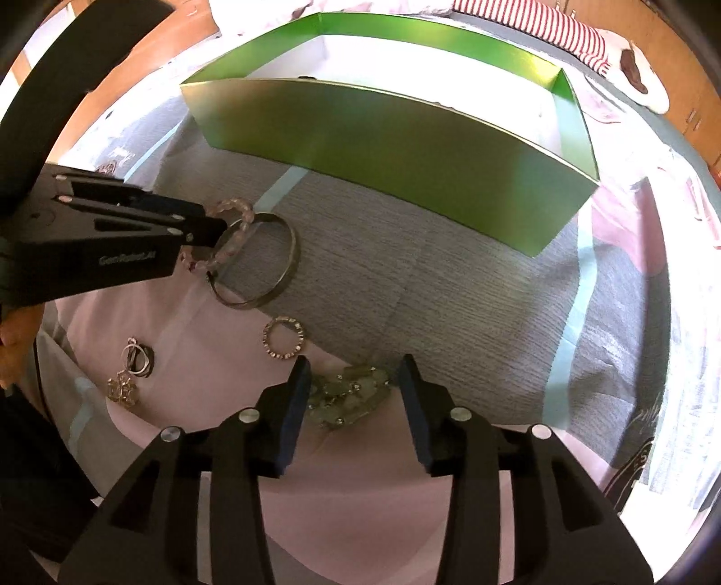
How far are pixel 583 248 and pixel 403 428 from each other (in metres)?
0.169

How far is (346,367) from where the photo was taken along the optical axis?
127mm

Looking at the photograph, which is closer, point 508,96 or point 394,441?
point 394,441

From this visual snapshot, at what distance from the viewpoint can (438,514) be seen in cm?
9.6

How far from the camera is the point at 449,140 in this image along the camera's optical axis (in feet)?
0.352

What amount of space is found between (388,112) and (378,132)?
0.048 ft

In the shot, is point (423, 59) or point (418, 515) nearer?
point (418, 515)

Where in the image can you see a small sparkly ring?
(284, 344)

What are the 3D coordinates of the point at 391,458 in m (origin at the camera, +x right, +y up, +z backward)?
(0.016, -0.076, -0.111)

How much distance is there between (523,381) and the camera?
11.9 centimetres

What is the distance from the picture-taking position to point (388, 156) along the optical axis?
135 mm

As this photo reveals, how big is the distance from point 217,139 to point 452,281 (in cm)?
20.8

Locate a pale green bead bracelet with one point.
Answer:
[347, 396]

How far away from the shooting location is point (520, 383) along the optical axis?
0.389 feet

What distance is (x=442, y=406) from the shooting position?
0.271ft

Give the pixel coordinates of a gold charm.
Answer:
(122, 389)

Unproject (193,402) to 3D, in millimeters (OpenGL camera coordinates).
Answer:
(-88, -59, -123)

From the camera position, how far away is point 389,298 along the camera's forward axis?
13.9 centimetres

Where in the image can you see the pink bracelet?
(235,212)

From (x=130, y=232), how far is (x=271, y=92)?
10.9cm

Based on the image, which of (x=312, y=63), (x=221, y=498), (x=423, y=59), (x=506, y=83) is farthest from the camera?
(x=312, y=63)
